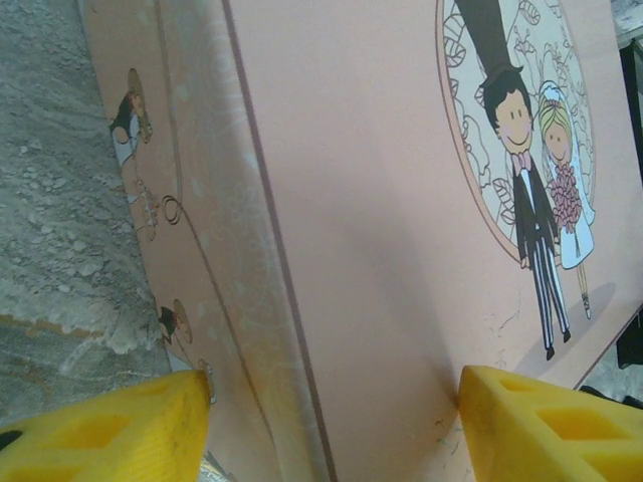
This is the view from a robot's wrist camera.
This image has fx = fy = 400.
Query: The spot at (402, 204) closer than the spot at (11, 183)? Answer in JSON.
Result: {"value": true}
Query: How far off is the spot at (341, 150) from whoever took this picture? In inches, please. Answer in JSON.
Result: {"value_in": 3.0}
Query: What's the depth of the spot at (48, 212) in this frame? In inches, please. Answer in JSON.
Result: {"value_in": 4.6}
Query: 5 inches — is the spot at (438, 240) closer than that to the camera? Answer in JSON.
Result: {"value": true}
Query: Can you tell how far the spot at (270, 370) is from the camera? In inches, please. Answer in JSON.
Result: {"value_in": 2.9}
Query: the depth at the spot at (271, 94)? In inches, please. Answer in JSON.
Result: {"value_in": 2.7}
